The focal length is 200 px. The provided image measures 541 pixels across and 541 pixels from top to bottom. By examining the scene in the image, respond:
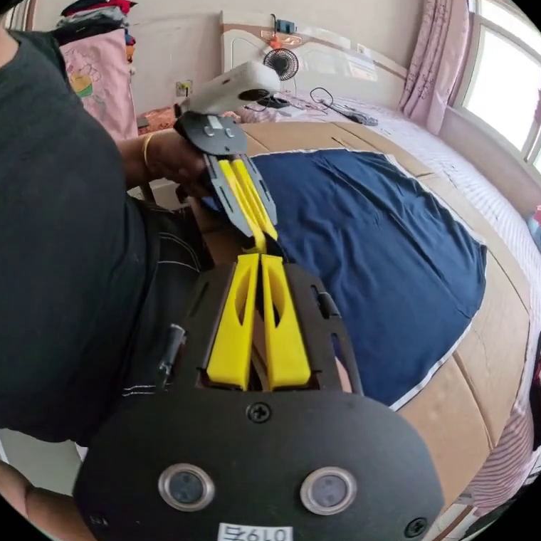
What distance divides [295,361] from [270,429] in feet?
0.09

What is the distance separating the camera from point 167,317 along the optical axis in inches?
8.22

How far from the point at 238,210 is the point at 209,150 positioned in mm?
68

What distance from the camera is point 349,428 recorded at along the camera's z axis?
0.04m

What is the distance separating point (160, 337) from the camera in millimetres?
194

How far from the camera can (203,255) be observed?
313mm

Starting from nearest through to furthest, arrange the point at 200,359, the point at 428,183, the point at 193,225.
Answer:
the point at 200,359, the point at 193,225, the point at 428,183

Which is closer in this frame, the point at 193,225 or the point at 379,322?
the point at 379,322

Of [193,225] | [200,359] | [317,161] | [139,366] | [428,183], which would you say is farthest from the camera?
[428,183]

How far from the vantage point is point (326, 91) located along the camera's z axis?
3.747ft

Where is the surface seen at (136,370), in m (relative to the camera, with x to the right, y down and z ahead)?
(-0.137, 0.105, 0.164)

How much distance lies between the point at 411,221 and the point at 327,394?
476 millimetres

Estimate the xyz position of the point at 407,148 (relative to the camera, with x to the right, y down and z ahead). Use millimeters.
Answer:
(786, -673, 850)

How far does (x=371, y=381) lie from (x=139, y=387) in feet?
0.87

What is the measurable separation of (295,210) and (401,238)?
0.23 metres

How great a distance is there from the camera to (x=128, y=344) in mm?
175

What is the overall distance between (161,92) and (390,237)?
1.49m

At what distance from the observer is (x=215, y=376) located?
0.06 meters

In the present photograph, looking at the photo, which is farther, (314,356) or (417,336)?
(417,336)

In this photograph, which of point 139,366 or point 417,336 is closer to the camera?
point 139,366

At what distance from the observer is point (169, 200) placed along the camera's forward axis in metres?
0.95

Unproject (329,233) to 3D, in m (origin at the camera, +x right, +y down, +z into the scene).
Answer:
(0.103, -0.063, 0.334)

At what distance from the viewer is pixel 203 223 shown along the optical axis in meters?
0.33
